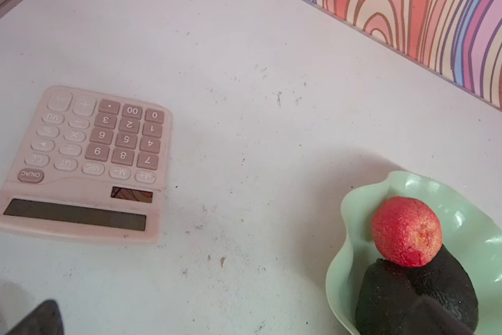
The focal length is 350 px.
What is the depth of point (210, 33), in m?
0.460
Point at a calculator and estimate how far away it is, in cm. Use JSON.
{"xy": [85, 182], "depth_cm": 28.4}
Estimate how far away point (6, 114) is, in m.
0.318
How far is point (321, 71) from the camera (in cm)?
49.4
